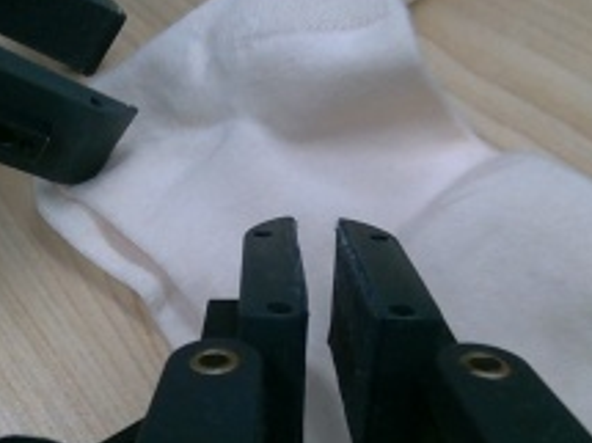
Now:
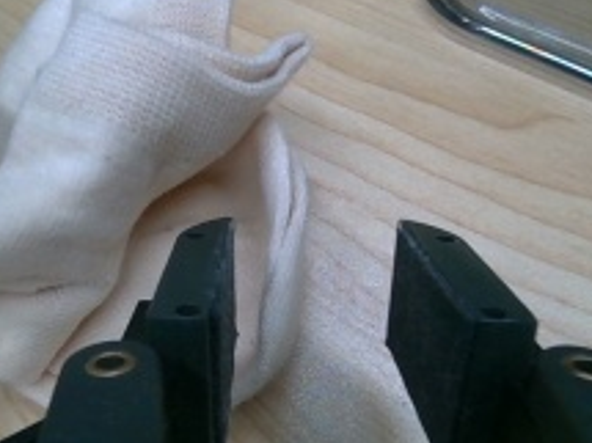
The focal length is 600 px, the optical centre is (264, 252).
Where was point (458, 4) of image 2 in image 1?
out of view
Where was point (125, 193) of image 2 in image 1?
moved
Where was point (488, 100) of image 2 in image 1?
out of view
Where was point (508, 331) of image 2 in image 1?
on the gripper
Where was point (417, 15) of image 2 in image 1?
out of view
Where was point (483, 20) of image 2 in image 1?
out of view
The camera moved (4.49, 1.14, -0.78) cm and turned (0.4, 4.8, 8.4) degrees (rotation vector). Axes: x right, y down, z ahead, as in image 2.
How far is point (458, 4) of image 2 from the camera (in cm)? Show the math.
Match in image 1: out of view, so can't triangulate
Depth by eye ≈ 17.9 cm
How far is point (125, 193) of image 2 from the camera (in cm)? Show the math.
Match in image 1: it moved, so can't triangulate
Depth by eye ≈ 10.4 cm
